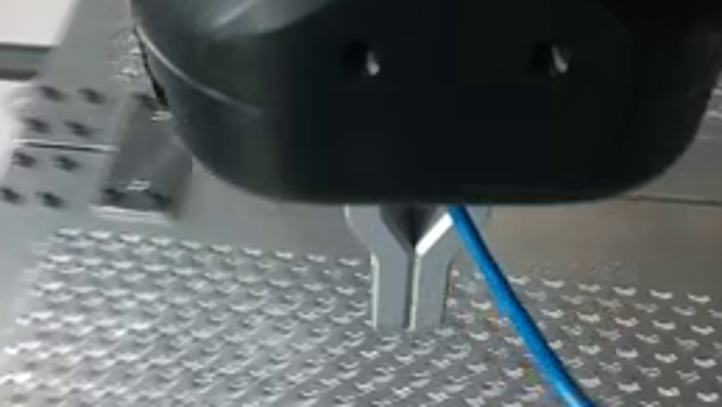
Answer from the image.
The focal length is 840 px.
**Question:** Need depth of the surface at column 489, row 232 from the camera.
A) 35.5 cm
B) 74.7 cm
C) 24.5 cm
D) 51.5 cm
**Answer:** D

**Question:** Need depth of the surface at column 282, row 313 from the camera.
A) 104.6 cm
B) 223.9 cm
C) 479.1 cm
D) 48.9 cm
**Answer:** D

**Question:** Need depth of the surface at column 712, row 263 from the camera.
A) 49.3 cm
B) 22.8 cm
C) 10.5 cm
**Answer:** A

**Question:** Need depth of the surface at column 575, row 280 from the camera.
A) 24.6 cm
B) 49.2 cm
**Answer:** B

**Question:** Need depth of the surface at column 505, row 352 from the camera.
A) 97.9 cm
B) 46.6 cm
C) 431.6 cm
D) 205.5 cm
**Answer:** B

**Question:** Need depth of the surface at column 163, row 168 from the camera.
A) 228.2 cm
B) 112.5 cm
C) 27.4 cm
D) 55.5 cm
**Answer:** D

